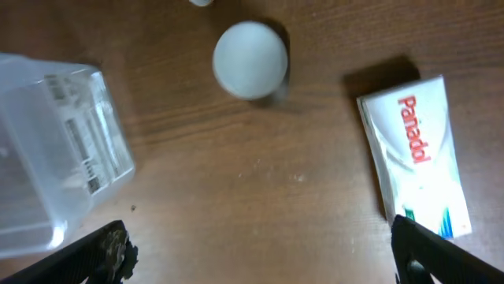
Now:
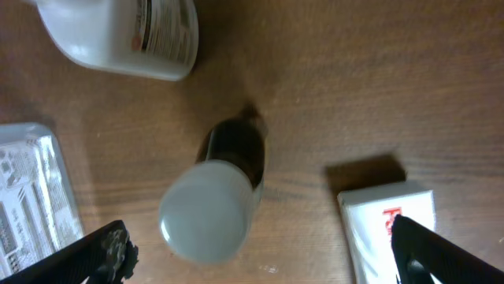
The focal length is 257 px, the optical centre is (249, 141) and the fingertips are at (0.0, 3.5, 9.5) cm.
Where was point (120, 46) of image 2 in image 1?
out of view
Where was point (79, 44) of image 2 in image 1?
out of view
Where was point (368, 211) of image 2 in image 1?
[385, 102]
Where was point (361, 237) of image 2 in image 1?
[379, 129]
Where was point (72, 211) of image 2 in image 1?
[123, 139]
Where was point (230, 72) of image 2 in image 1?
out of view
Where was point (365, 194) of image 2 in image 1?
[381, 92]
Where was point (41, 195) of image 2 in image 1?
[99, 120]
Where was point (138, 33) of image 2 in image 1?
out of view
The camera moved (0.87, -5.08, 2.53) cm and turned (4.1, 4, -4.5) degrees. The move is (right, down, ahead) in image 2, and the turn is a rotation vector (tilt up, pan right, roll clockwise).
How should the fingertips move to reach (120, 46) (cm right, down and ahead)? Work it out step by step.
In image 1: out of view, so can't triangulate
Estimated depth ≈ 9.5 cm
Right of the camera = (x - centre x) × depth / focal length = (120 - 249) × 9.5 / 257 = -4.8 cm
Down from the camera = (y - centre y) × depth / focal length = (46 - 141) × 9.5 / 257 = -3.5 cm
From the fingertips = (right, down, depth) - fingertips = (-4.8, -3.5, 9.5) - (0.0, 3.5, 9.5) = (-4.8, -7.0, 0.0) cm
Between the fingers? no
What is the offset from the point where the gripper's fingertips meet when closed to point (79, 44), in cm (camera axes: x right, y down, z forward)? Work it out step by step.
In image 1: out of view, so can't triangulate
Estimated depth ≈ 8.9 cm
Right of the camera = (x - centre x) × depth / focal length = (79 - 249) × 8.9 / 257 = -5.9 cm
Down from the camera = (y - centre y) × depth / focal length = (44 - 141) × 8.9 / 257 = -3.4 cm
From the fingertips = (right, down, depth) - fingertips = (-5.9, -3.4, 8.9) - (0.0, 3.5, 9.5) = (-5.9, -6.9, -0.6) cm
Between the fingers? no
